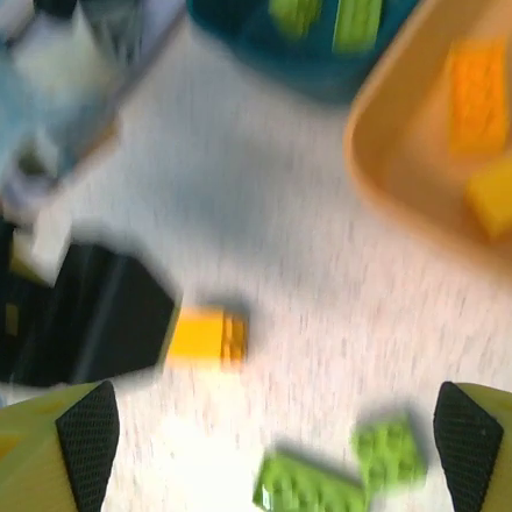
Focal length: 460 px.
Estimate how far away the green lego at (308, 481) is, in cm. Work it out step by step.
True size ≈ 5.5 cm
Edges: (257, 481), (352, 481)
Size in pixels = 352 − 257 = 95 px
Distance from the camera = focal length × true size / size in pixels = 460 × 5.5 / 95 = 26.6 cm
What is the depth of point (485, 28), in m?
0.299
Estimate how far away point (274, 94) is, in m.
0.353
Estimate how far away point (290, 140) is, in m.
0.336
